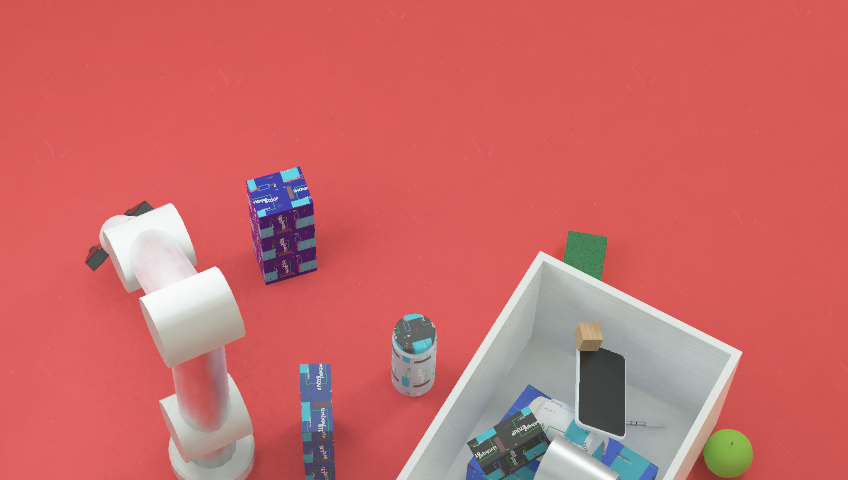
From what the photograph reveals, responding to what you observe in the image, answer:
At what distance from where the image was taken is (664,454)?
2.655m

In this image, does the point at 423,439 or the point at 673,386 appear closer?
the point at 423,439

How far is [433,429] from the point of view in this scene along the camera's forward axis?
7.967ft

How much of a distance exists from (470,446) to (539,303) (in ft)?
0.930

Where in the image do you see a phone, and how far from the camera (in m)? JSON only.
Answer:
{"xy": [601, 393], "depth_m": 2.530}

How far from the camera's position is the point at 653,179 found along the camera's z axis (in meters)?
2.886

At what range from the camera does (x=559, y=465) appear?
2.408 metres

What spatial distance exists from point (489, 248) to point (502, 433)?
1.417 feet

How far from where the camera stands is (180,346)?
220.9 centimetres

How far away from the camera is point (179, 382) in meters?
2.360

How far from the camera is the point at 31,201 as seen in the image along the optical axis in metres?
2.842

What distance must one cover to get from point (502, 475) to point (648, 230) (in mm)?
534

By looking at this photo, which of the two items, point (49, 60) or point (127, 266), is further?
point (49, 60)

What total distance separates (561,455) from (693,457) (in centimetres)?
24.9

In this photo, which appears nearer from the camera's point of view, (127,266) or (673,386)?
(127,266)

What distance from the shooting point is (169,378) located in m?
2.700

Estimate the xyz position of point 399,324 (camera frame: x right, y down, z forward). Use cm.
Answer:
(-3.3, 11.5, 258.8)

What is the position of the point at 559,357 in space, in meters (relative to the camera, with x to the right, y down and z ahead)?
(0.193, 0.168, 2.727)
